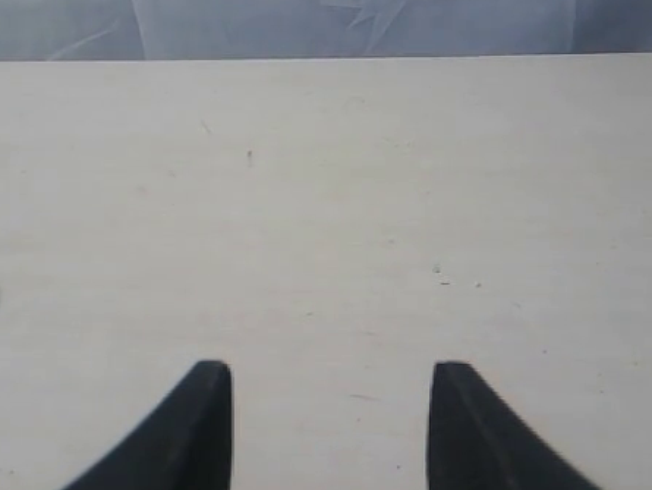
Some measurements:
What distance is pixel [304, 484] from the camera at?
A: 57.7 cm B: 111.1 cm C: 30.0 cm
C
20 cm: is pixel [367, 308] farther than that from the camera?
A: No B: Yes
B
What is the range offset of pixel [164, 100] behind pixel [13, 298]?
A: 91.6 cm B: 42.7 cm C: 19.9 cm
C
